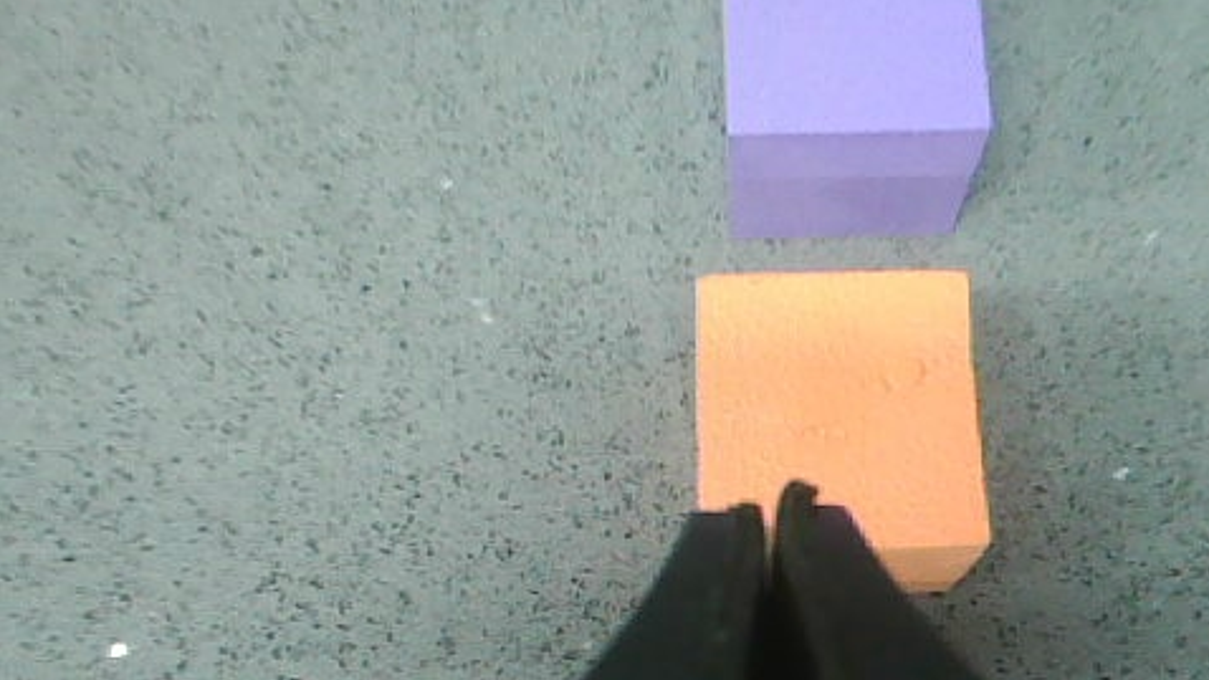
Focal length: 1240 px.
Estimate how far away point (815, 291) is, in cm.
26.5
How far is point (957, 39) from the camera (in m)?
0.288
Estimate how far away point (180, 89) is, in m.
0.348
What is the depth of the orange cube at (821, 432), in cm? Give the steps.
Real size ≈ 5.7 cm
Endpoints: (699, 435), (977, 429)
Size in the image = √((977 − 699)² + (435 − 429)²) = 278 px
Distance from the camera = focal length × real size / size in the image = 1240 × 5.7 / 278 = 25.4 cm
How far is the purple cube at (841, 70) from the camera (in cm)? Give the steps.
Real size ≈ 5.9 cm
Endpoints: (728, 74), (986, 67)
Size in the image = √((986 − 728)² + (74 − 67)²) = 258 px
Distance from the camera = focal length × real size / size in the image = 1240 × 5.9 / 258 = 28.4 cm
